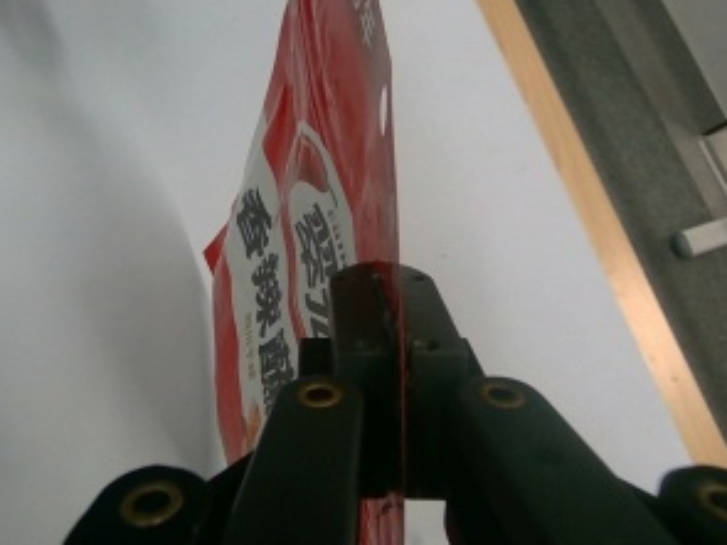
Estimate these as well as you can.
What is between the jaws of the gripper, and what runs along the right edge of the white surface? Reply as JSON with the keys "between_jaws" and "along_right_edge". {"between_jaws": "red and white packet", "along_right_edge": "wood-coloured strip"}
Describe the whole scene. A black gripper reaches in from the bottom of the view and pinches a shiny red and white packet printed with Chinese characters. Behind it is a plain white surface with a wood-coloured edge. Beyond that edge, on the right, there is a grey floor and part of a pale metal leg or bar.
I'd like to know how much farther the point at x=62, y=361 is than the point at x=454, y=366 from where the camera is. 0.196 m
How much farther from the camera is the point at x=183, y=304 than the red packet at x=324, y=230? 0.170 m
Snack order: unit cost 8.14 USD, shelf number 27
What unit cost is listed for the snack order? The listed unit cost is 8.14 USD.
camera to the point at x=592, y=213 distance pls 0.458 m
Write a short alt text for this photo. A dark robotic gripper holds a red and white packet with Chinese characters over a white surface.
